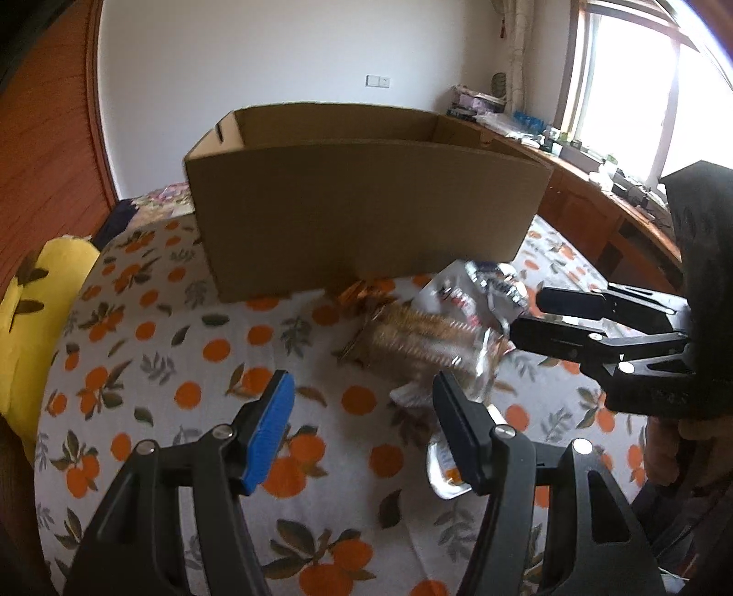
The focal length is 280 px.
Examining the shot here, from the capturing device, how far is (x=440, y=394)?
0.345ft

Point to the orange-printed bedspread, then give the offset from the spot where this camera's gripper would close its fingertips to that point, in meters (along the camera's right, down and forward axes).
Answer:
(161,344), offset (-0.157, -0.004, 0.043)

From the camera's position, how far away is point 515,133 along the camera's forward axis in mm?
1300

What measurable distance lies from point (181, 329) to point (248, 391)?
0.082 m

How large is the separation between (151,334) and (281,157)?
6.62 inches

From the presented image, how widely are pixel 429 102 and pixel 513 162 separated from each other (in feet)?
6.905

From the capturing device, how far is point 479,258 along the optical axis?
0.266m

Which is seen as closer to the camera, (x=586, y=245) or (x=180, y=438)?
(x=180, y=438)

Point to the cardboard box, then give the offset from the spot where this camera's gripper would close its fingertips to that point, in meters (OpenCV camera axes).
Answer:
(367, 206), offset (0.002, -0.101, 0.053)

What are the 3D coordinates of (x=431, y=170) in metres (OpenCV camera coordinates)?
(0.046, -0.092, 0.174)

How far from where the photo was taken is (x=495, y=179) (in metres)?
0.195

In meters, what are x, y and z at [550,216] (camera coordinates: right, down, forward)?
(1.000, -0.471, 1.221)

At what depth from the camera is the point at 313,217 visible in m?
0.177

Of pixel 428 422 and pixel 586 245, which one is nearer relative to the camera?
pixel 428 422

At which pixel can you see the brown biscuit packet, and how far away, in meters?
[412,334], 0.175 meters

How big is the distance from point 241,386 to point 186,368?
46 mm

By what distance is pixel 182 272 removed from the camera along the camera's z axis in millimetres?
230

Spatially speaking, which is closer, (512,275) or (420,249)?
(420,249)

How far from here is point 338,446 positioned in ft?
0.475

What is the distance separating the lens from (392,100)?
1628 mm
